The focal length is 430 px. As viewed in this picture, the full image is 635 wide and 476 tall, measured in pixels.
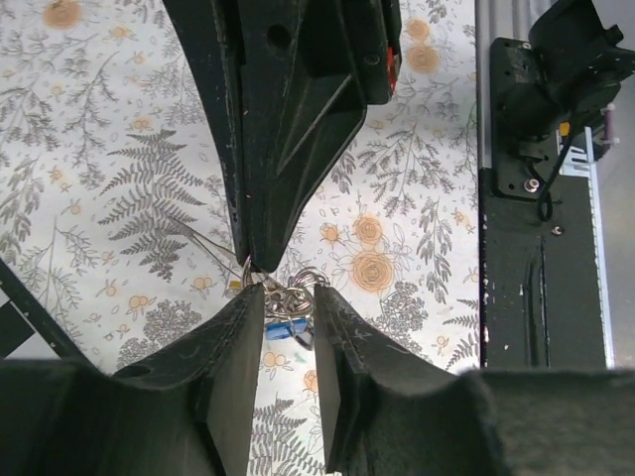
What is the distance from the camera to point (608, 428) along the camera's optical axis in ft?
0.104

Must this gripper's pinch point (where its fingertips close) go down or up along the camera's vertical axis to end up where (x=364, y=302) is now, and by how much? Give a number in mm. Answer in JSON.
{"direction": "down", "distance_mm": 41}

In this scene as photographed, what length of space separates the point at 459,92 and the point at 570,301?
251 millimetres

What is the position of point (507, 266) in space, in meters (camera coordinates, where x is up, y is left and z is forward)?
(-0.028, -0.190, 0.438)

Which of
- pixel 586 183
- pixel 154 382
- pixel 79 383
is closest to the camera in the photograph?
pixel 79 383

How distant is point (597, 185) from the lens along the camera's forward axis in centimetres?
48.1

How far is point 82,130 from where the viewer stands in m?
0.415

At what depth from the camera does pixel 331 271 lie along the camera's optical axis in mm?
412

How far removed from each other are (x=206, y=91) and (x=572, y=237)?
44.1cm

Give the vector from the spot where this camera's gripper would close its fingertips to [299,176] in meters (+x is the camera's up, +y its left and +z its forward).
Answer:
(0.044, -0.004, 0.015)

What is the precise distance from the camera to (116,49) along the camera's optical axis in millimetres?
446

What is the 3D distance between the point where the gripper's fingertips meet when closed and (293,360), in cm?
25.1

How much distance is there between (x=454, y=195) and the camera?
0.454m

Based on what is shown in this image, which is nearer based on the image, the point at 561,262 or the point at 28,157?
the point at 28,157

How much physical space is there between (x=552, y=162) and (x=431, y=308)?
8.46 inches

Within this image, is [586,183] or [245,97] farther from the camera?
[586,183]

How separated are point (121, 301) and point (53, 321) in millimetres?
56

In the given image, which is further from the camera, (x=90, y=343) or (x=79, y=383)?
(x=90, y=343)

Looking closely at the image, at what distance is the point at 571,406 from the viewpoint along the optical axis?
1.28 inches

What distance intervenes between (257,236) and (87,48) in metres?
0.423

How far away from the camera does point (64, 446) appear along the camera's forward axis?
0.030 m

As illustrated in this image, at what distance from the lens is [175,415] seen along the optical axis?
0.045m

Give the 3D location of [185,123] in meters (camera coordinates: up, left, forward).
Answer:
(0.118, 0.137, 0.433)

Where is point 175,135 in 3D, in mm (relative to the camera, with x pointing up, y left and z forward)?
(105, 146, 428)

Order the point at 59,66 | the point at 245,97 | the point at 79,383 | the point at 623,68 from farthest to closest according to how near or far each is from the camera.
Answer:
1. the point at 59,66
2. the point at 623,68
3. the point at 245,97
4. the point at 79,383

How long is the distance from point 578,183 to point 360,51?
0.418 metres

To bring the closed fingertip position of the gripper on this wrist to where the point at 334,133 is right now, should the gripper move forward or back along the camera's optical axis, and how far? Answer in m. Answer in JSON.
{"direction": "forward", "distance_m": 0.025}
